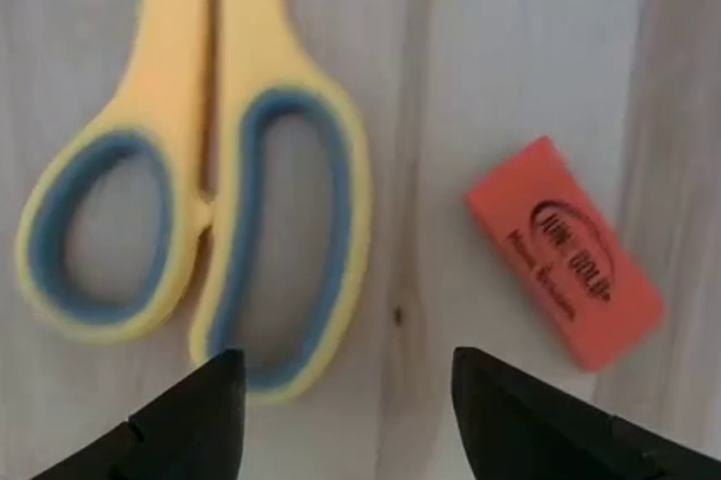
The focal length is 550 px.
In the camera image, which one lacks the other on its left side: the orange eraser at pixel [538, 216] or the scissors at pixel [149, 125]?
the scissors
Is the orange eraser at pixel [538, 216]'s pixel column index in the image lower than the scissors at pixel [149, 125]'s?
no
